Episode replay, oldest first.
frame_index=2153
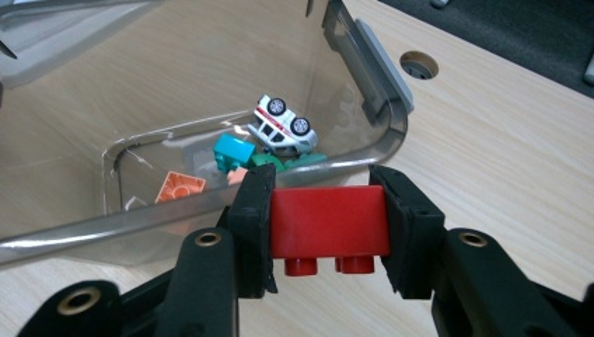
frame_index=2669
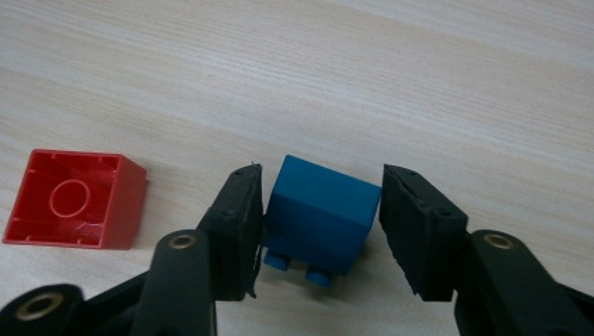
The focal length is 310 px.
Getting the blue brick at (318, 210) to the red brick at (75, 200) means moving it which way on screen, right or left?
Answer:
left
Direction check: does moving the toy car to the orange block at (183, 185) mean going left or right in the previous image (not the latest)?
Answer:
left
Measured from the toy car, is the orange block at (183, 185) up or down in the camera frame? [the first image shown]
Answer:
down
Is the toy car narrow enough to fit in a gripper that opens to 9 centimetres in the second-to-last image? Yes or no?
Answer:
yes
